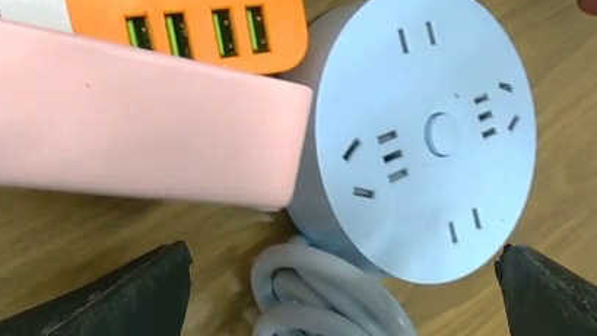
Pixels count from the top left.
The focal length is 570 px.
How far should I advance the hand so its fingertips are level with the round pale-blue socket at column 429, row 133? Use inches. around 2.0 inches
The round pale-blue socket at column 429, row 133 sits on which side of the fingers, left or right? right
